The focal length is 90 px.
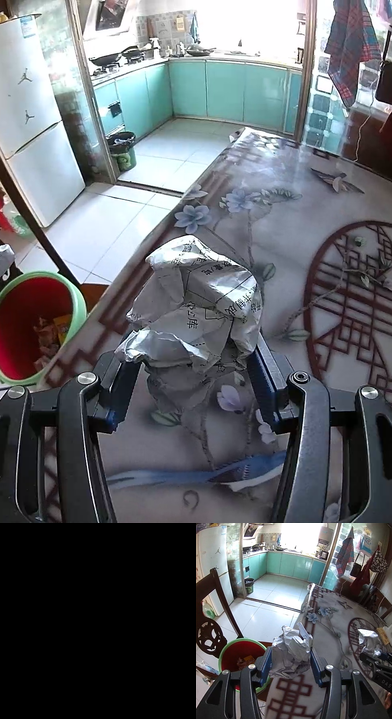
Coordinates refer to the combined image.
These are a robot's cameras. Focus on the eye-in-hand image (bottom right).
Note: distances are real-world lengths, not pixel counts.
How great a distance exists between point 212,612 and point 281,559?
2.113 metres

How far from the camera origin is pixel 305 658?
0.094m

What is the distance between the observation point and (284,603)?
1.634 m

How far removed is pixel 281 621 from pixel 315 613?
956mm

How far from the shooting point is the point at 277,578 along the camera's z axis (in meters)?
2.336

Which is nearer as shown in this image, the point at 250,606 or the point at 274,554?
the point at 250,606

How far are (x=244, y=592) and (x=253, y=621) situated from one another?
68.7 centimetres

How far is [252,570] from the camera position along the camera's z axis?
1.776m

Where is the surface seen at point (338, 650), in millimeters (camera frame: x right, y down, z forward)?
(178, 114, 325)

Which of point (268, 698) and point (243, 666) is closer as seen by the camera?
point (268, 698)

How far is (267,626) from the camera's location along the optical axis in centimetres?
124.4

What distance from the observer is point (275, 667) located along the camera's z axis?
9.7 centimetres

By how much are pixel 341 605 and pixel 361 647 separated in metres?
0.303

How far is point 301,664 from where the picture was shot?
9.7 centimetres

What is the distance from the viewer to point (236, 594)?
5.065 feet

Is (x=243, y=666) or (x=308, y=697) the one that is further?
(x=243, y=666)

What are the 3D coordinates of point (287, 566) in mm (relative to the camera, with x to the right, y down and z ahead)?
(-170, -1516, 2273)
